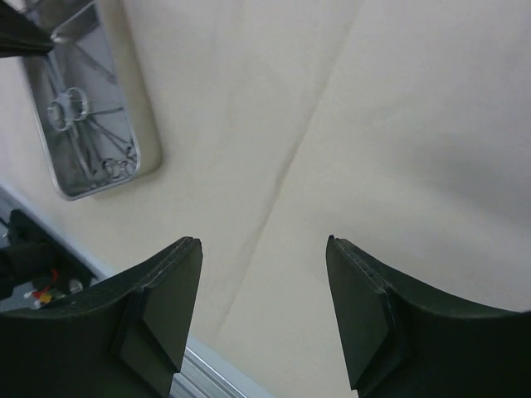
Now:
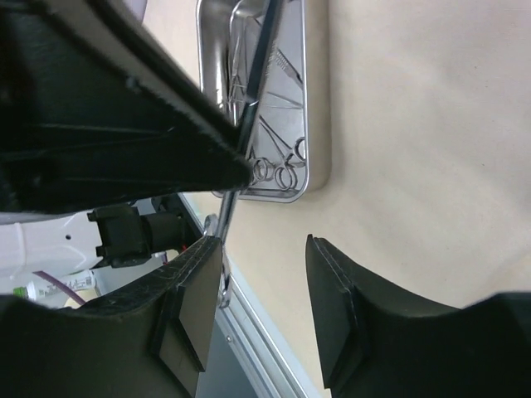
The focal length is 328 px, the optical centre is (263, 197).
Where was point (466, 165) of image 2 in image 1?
[243, 115]
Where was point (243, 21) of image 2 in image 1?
[62, 45]
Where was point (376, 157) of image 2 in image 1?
[189, 128]
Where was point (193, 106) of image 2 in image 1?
moved
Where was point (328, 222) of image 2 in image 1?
[171, 193]
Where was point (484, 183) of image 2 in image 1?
[256, 124]
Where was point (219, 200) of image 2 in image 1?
[78, 212]
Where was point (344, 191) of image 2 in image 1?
[175, 163]
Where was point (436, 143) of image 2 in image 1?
[223, 106]
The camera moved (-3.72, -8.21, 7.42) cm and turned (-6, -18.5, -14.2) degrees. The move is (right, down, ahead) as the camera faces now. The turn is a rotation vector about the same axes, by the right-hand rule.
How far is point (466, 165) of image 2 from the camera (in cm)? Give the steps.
In image 1: (243, 115)
Lens distortion: small
Corrected for the turn = (243, 115) rotated by (6, 18.5, 14.2) degrees = (379, 84)
Disparity in x = 379 - 466 = -87 px
Pixels from centre = 379 - 263 = 116 px
Depth = (focal length * move right - pixels from centre * move ahead) / disparity = (328 * (-3.72) - 116 * 7.42) / (-87) = (-1220.16 - 860.72) / (-87) = -2080.88 / (-87) = 23.9 cm
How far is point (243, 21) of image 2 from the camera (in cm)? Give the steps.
In image 1: (62, 45)
Lens distortion: small
Corrected for the turn = (62, 45) rotated by (6, 18.5, 14.2) degrees = (222, -9)
Disparity in y = -9 - 21 = -30 px
Pixels from centre = -9 - 197 = -206 px
Depth = (focal length * move down - pixels from centre * move ahead) / disparity = (328 * (-8.21) - (-206) * 7.42) / (-30) = (-2692.88 - (-1528.52)) / (-30) = -1164.36 / (-30) = 38.8 cm
